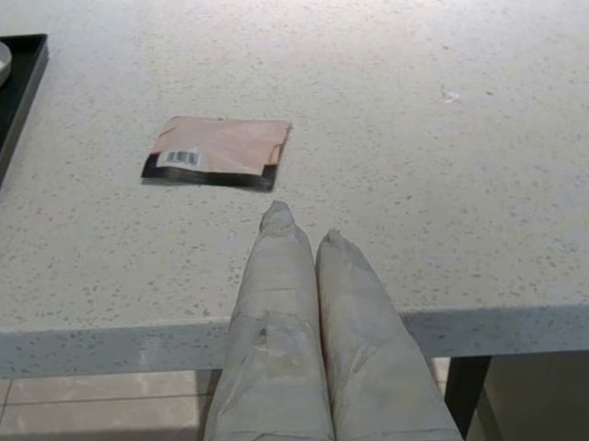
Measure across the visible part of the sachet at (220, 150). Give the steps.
Actual size ~ 9.2 cm
Endpoints: (154, 144), (282, 157)
Size in pixels = sqrt((282 - 154)**2 + (157 - 144)**2) = 129 px
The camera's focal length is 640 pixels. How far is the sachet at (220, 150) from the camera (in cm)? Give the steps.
Distance from the camera = focal length * actual size / size in pixels = 640 * 9.2 / 129 = 45.6 cm
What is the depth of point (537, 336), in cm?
35.3
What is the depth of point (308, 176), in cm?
42.7
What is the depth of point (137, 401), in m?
1.364
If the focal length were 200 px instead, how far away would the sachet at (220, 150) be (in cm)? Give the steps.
Distance from the camera = focal length * actual size / size in pixels = 200 * 9.2 / 129 = 14.3 cm
